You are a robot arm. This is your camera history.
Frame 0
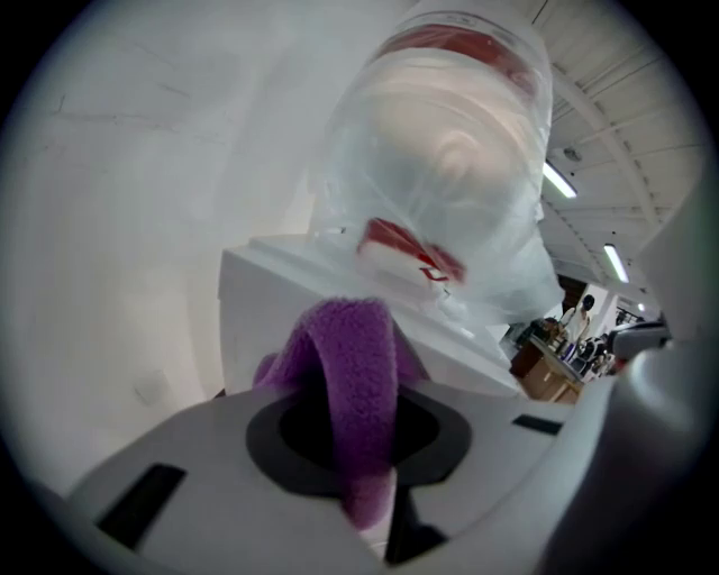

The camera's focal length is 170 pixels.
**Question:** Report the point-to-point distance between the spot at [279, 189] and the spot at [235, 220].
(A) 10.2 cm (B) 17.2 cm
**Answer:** (B)

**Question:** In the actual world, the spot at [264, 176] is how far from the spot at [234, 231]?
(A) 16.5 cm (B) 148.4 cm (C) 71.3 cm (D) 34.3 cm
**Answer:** (A)

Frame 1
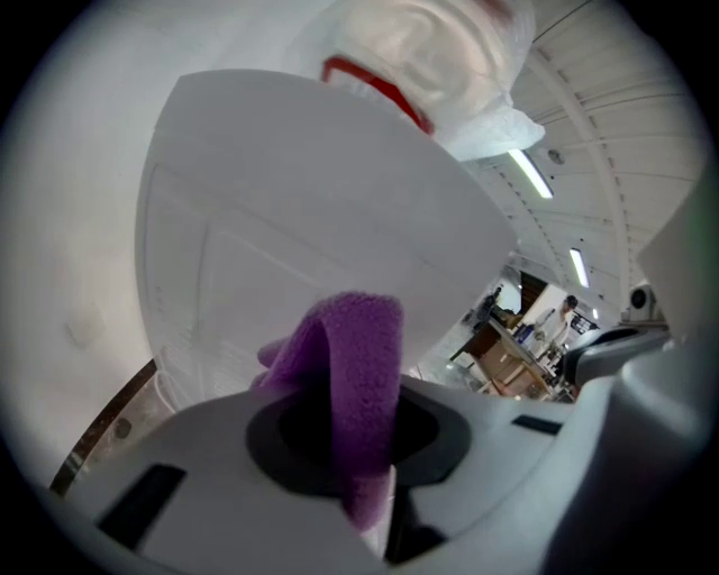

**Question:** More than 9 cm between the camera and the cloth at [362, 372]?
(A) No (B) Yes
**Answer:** (A)

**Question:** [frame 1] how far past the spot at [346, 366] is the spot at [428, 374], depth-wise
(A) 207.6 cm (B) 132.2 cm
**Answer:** (B)

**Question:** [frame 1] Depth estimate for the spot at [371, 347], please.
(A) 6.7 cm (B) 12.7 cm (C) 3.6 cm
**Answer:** (A)

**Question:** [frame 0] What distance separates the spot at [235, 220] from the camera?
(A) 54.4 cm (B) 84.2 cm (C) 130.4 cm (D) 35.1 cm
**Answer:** (D)

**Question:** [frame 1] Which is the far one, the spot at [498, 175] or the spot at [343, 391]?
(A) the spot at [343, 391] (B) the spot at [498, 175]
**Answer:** (B)

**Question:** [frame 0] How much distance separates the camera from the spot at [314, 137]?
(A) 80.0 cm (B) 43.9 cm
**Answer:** (B)

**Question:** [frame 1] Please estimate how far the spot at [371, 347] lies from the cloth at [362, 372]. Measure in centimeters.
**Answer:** 1.1 cm

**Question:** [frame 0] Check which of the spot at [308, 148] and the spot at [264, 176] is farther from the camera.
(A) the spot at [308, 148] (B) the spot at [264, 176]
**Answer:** (A)

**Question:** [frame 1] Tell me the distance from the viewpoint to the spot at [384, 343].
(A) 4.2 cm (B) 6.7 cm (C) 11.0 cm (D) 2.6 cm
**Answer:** (B)

